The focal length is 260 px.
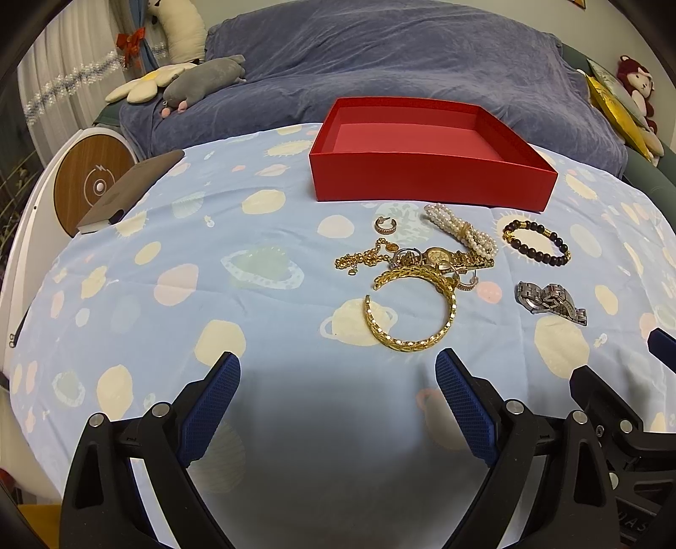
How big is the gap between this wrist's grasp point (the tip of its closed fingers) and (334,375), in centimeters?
1.7

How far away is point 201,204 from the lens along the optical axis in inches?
10.22

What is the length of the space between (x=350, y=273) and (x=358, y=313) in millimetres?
33

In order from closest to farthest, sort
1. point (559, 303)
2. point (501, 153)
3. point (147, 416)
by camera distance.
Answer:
point (147, 416), point (559, 303), point (501, 153)

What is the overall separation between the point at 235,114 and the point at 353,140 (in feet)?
2.256

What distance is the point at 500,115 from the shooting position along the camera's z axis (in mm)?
610

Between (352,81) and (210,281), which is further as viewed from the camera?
(352,81)

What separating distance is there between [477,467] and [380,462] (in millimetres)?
52

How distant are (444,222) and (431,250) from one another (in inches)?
1.29

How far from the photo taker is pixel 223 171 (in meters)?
0.309

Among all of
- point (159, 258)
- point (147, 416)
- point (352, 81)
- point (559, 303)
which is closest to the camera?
point (147, 416)

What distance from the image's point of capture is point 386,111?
352 mm

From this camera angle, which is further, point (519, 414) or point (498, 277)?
point (498, 277)

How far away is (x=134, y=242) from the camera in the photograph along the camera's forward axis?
0.781 feet

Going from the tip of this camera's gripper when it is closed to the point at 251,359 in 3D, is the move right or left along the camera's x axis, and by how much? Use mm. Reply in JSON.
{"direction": "left", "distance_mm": 52}

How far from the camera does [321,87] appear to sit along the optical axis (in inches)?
26.93

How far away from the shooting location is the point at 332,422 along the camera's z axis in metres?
0.121

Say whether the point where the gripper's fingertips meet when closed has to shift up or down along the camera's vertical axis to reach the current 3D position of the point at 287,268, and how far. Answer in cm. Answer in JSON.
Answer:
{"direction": "up", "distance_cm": 4.6}

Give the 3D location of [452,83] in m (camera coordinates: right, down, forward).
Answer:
(0.390, -0.694, 0.646)

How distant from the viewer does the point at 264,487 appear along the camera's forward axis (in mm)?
100

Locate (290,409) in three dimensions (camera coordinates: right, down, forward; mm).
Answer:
(-26, 67, 127)

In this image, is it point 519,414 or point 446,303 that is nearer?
point 519,414

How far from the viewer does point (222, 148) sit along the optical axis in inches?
14.46

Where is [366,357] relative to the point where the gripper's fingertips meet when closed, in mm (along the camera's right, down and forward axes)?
(15, 6, 12)

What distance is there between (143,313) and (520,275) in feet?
0.997

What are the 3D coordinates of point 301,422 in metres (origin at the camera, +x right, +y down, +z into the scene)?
(-0.020, 0.072, 0.122)

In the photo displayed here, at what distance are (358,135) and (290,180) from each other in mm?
149
